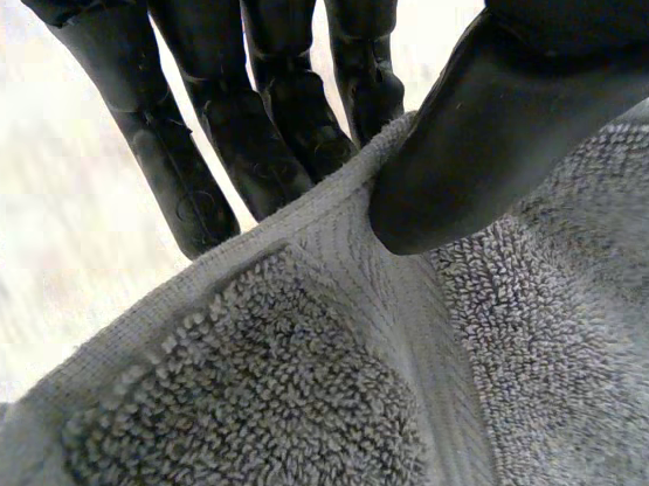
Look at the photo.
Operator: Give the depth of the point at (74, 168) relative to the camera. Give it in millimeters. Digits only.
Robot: 590
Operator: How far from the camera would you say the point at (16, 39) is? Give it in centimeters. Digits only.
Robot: 57.0
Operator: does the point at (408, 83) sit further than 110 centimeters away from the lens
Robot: No.
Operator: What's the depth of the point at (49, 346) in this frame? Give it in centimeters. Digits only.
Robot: 58.6
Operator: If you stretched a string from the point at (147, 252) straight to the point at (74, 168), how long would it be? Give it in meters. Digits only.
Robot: 0.137
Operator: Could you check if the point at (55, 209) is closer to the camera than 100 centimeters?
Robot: Yes.
